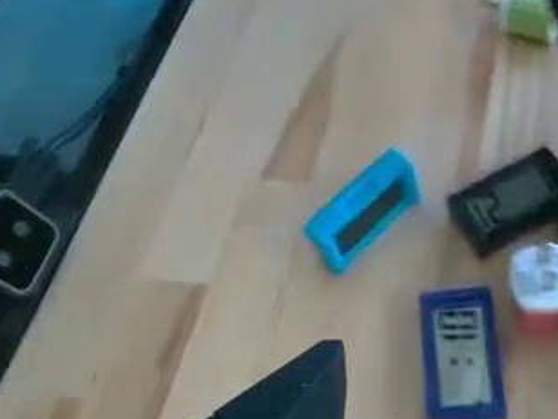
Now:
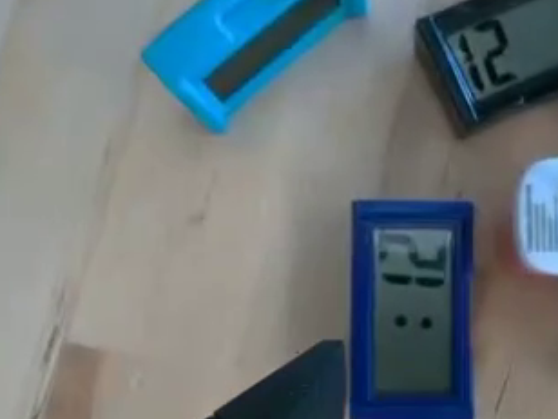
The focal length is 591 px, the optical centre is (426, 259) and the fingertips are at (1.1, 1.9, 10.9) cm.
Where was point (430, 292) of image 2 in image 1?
[470, 342]
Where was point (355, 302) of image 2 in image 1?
[425, 352]
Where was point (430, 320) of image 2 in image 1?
[472, 359]
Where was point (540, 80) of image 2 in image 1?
[522, 217]
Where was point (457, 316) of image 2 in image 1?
[489, 354]
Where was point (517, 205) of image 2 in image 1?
[509, 274]
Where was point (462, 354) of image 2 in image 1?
[495, 377]
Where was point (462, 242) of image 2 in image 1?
[487, 311]
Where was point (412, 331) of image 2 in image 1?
[461, 367]
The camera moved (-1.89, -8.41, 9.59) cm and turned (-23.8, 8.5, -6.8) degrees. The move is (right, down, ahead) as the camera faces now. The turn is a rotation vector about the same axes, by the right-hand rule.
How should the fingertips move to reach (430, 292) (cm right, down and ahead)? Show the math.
Same point in image 1: (470, 342)
Lens distortion: small
With the camera's turn undone = (470, 342) rotated by (23.8, -8.5, 6.8) degrees = (386, 91)
Parallax in y = 91 - 292 = -201 px
Pixels from centre = 91 - 259 = -168 px
Depth = (focal length * move down - pixels from centre * move ahead) / parallax = (591 * (-8.41) - (-168) * 9.59) / (-201) = (-4970.31 - (-1611.12)) / (-201) = -3359.19 / (-201) = 16.7 cm
Right of the camera = (x - centre x) * depth / focal length = (430 - 426) * 16.7 / 591 = 0.1 cm
Down from the camera = (y - centre y) * depth / focal length = (292 - 259) * 16.7 / 591 = 0.9 cm
Offset = (right, down, depth) - fingertips = (0.1, 0.9, 16.7) - (1.1, 1.9, 10.9) = (-1.0, -1.0, 5.8) cm
Between the fingers? no
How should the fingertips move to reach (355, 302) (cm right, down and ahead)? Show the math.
Same point in image 1: (425, 352)
Lens distortion: small
With the camera's turn undone = (425, 352) rotated by (23.8, -8.5, 6.8) degrees = (338, 96)
Parallax in y = 96 - 302 = -206 px
Pixels from centre = 96 - 259 = -163 px
Depth = (focal length * move down - pixels from centre * move ahead) / parallax = (591 * (-8.41) - (-163) * 9.59) / (-206) = (-4970.31 - (-1563.17)) / (-206) = -3407.14 / (-206) = 16.5 cm
Right of the camera = (x - centre x) * depth / focal length = (355 - 426) * 16.5 / 591 = -2.0 cm
Down from the camera = (y - centre y) * depth / focal length = (302 - 259) * 16.5 / 591 = 1.2 cm
Offset = (right, down, depth) - fingertips = (-2.0, 1.2, 16.5) - (1.1, 1.9, 10.9) = (-3.1, -0.7, 5.6) cm
Between the fingers? no
